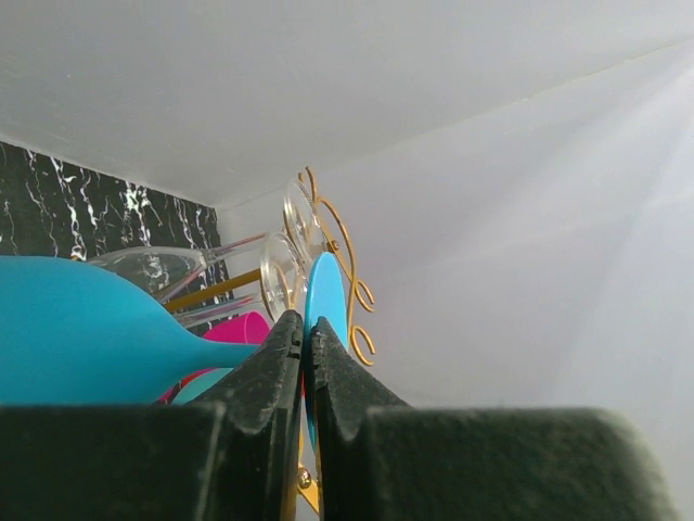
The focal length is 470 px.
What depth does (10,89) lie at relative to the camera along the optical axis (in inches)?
17.45

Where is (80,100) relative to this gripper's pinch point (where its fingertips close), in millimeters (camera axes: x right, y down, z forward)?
(-280, -195, 345)

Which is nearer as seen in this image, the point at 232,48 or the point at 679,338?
the point at 232,48

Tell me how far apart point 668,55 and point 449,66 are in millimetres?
397

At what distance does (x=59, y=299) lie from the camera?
5.14 inches

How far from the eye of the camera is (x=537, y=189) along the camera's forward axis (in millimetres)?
832

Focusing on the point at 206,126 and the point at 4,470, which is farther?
the point at 206,126

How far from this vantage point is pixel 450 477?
0.03 m

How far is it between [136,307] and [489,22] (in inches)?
23.97

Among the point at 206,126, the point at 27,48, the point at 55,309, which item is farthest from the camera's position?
the point at 206,126

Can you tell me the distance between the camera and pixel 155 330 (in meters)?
0.14

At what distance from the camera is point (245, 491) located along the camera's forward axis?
44 mm

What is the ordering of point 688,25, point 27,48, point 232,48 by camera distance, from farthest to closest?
point 688,25 → point 232,48 → point 27,48

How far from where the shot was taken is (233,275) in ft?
3.08

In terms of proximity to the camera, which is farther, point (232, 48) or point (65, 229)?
point (65, 229)

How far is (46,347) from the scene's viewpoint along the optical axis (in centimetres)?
12.4

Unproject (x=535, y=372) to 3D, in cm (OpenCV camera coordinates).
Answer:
(31.6, 19.0, 81.3)

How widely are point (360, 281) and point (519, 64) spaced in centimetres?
44.7

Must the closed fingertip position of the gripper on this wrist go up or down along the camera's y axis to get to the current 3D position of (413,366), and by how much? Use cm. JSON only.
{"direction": "down", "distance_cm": 17.5}

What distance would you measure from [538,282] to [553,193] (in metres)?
0.15

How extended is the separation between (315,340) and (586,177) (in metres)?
0.82

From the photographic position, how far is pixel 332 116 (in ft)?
2.38

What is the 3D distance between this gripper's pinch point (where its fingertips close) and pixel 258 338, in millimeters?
469

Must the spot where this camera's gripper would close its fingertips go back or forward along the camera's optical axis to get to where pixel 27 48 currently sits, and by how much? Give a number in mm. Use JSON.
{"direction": "forward", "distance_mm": 255}

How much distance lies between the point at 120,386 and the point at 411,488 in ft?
0.41

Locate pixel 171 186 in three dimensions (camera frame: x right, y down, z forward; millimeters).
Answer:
(-301, -127, 784)

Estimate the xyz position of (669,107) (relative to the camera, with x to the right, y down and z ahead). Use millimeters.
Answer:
(519, -246, 791)
